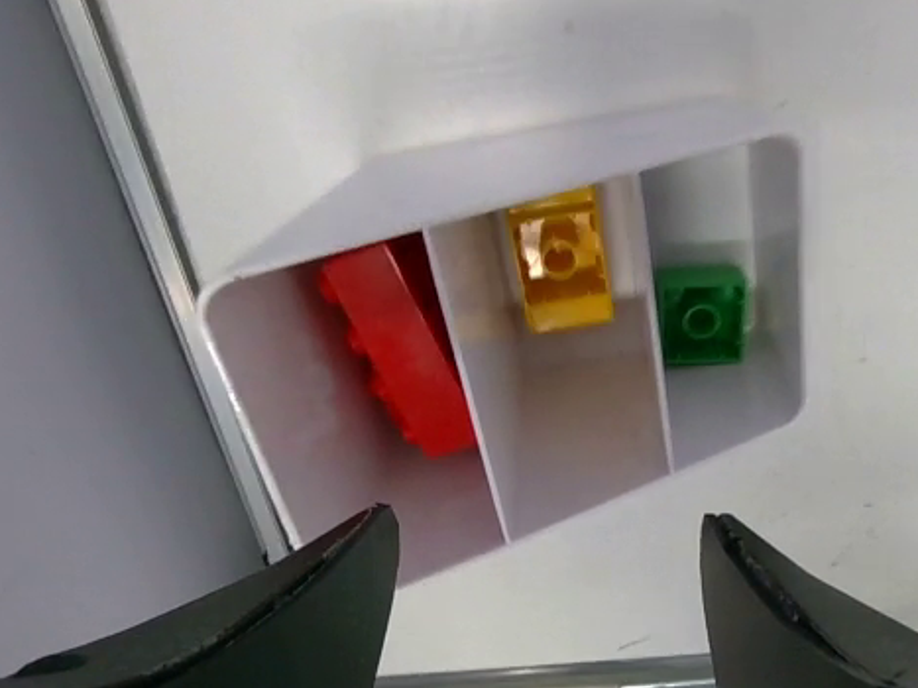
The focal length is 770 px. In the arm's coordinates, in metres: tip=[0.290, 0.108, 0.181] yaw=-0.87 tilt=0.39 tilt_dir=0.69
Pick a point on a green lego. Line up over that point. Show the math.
Green lego: pixel (700, 295)
Where the gripper would land: (562, 321)
Offset right in the image ≈ 0.051 m
Offset up in the image ≈ -0.004 m
Image right, in the arm's axes = (cos(yaw), sin(yaw)) = (cos(-0.87), sin(-0.87)) = (0.645, -0.764)
Image up, in the arm's axes = (-sin(yaw), cos(yaw)) = (0.764, 0.645)
Move = offset right × image right + offset up × image up = 0.051 × (0.645, -0.764) + (-0.004) × (0.764, 0.645) = (0.030, -0.042) m
Target = tip + move = (0.290, 0.108) + (0.030, -0.042) = (0.320, 0.066) m
Distance to move = √(0.030² + (-0.042)²) = 0.052 m
Already lined up (within 0.02 m)? 0.052 ≥ 0.02, so no
